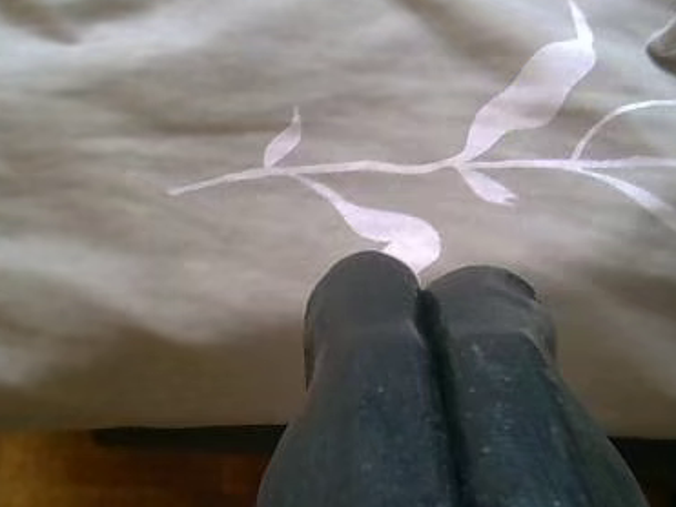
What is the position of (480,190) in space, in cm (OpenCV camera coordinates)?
(4.6, -2.1, 23.9)

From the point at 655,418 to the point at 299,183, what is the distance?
15.5 centimetres

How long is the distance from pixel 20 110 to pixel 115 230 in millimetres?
52

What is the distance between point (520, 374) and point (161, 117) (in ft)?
0.665

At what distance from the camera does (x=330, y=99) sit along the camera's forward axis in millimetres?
244

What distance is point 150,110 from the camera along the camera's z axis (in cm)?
24.6

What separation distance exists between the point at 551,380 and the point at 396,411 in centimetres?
1.6

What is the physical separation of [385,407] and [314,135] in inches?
7.40

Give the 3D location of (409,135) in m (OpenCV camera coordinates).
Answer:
(0.023, -0.039, 0.242)

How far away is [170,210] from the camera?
0.244 metres

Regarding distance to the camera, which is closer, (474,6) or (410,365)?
(410,365)

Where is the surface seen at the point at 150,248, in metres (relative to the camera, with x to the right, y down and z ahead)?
(-0.062, -0.002, 0.244)

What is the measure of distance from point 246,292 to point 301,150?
0.050 meters

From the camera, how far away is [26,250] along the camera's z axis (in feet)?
0.812

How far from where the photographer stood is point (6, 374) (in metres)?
0.255

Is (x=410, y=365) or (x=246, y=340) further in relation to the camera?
(x=246, y=340)

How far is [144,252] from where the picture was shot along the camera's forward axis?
0.244 m

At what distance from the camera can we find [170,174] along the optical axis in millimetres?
245

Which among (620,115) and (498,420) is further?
(620,115)

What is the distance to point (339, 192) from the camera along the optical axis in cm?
24.2

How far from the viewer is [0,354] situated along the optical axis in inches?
9.97
